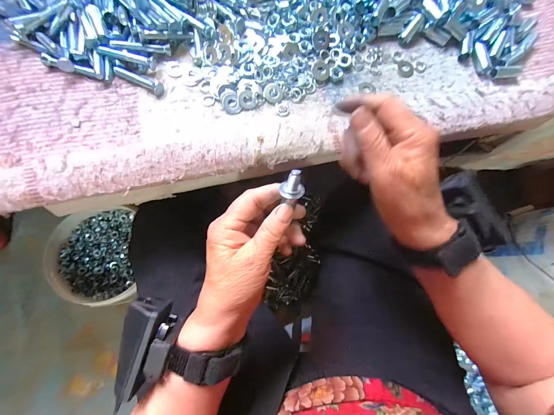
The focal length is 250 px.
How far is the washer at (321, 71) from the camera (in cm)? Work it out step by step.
Edges: (320, 59), (320, 81)
Physical size: about 2.6 cm
Size in pixels = 81 - 59 = 22 px
Depth = focal length * physical size / size in pixels = 250 * 2.6 / 22 = 29.5 cm
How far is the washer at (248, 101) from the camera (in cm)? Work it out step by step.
Edges: (247, 89), (247, 110)
Physical size: about 2.3 cm
Size in pixels = 110 - 89 = 21 px
Depth = focal length * physical size / size in pixels = 250 * 2.3 / 21 = 27.4 cm
